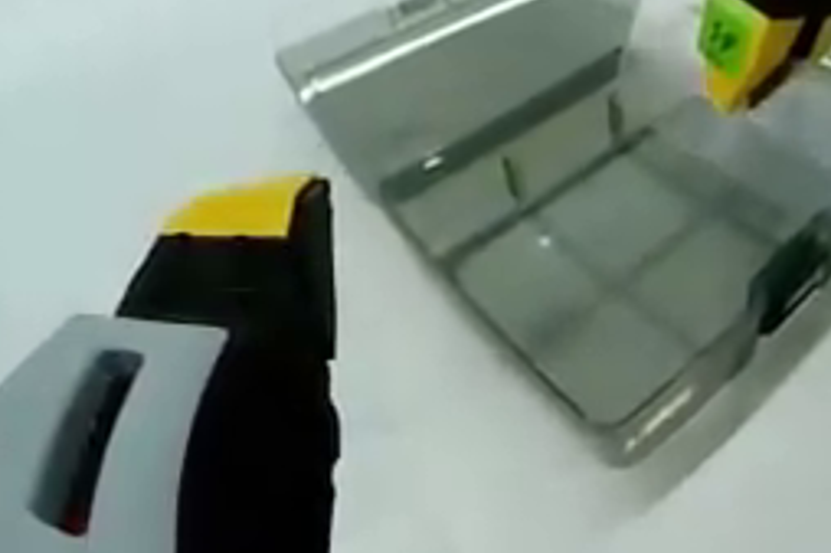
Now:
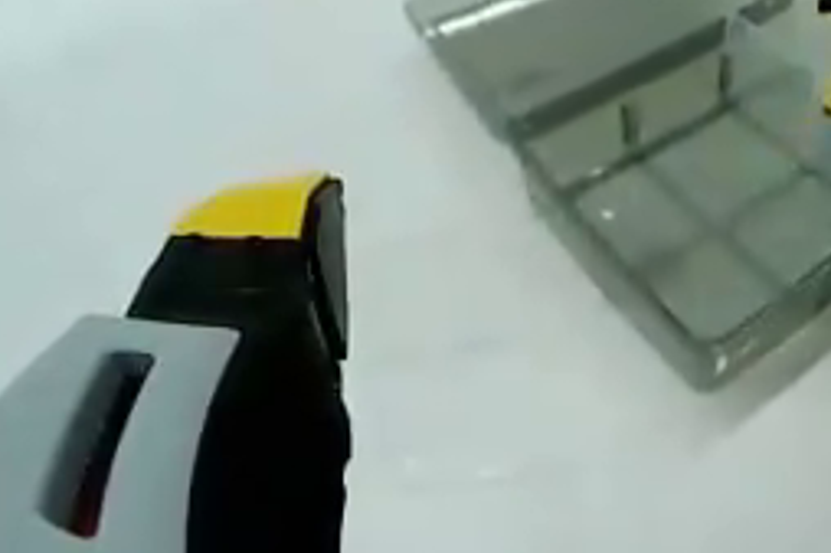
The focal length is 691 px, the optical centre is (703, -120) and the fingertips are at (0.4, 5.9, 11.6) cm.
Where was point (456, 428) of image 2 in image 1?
[355, 519]
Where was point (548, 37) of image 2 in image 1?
[425, 86]
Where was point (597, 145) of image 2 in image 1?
[479, 203]
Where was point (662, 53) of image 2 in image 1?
[549, 95]
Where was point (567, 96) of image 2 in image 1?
[446, 150]
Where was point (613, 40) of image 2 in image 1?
[495, 85]
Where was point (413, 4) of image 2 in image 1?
[285, 58]
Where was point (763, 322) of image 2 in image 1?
[672, 393]
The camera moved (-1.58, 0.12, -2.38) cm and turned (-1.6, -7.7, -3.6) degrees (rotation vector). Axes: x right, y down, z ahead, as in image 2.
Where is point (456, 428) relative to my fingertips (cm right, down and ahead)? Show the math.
Match in image 1: (355, 519)
Lens distortion: too large to triangulate
Estimated depth ≈ 15.5 cm
Right of the camera ≈ -7.7 cm
Down from the camera ≈ 17.2 cm
Offset = (right, down, depth) - fingertips = (-7.7, 17.2, 15.5) - (0.4, 5.9, 11.6) = (-8.1, 11.3, 3.9) cm
Between the fingers? no
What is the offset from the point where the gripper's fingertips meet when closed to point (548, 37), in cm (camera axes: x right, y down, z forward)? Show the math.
Match in image 1: (425, 86)
Lens distortion: too large to triangulate
Estimated depth ≈ 30.3 cm
Right of the camera ≈ -7.1 cm
Down from the camera ≈ 7.2 cm
Offset = (right, down, depth) - fingertips = (-7.1, 7.2, 30.3) - (0.4, 5.9, 11.6) = (-7.5, 1.3, 18.7) cm
Between the fingers? no
